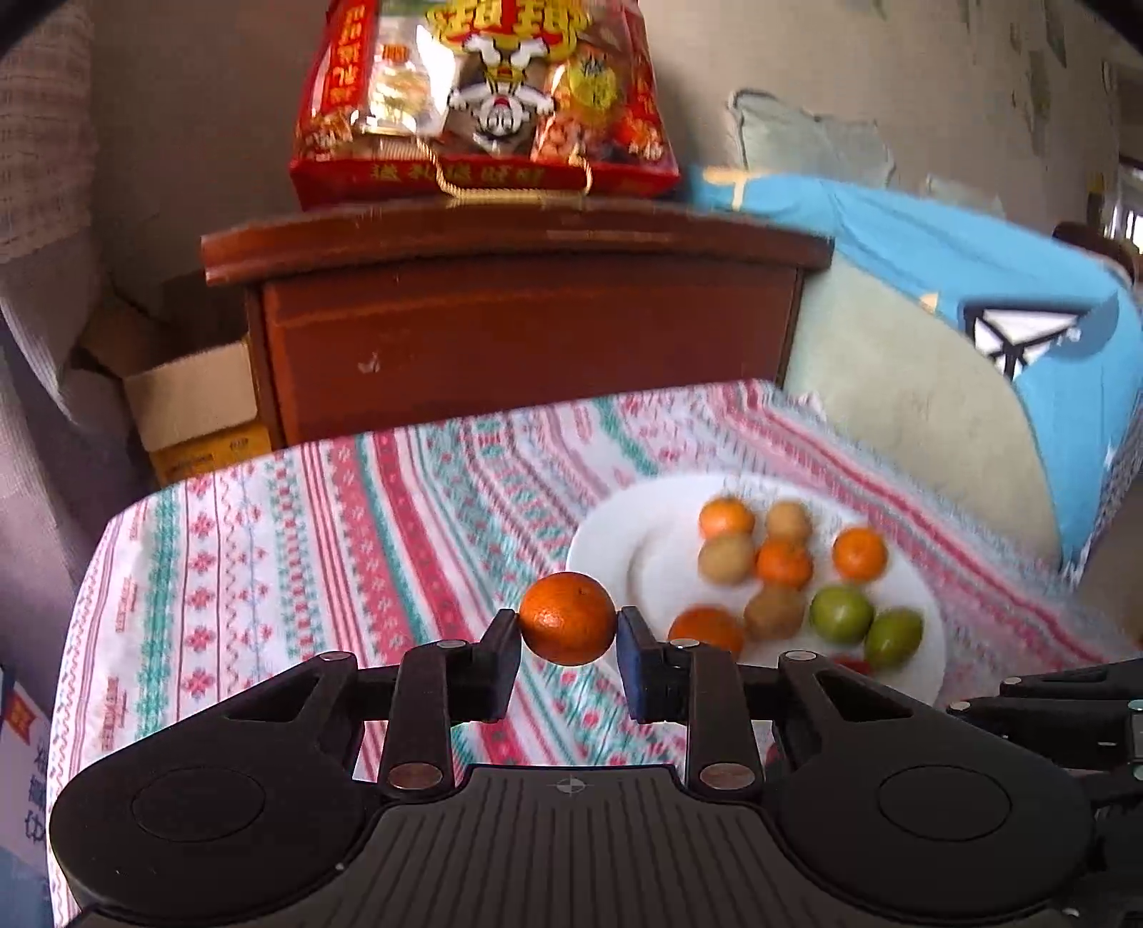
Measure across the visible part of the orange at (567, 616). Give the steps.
Physical size ≈ 2.8 cm
Opposite edges: (561, 572), (574, 665)
Size in the image = √((574 − 561)² + (665 − 572)²) = 94 px
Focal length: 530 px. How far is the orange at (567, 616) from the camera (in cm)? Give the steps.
Depth = focal length × physical size ÷ size in the image = 530 × 2.8 ÷ 94 = 15.8 cm
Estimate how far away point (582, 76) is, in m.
0.411
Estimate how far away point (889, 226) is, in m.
0.349
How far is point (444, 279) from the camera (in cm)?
30.2
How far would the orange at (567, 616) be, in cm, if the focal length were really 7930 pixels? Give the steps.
Depth = focal length × physical size ÷ size in the image = 7930 × 2.8 ÷ 94 = 236.2 cm
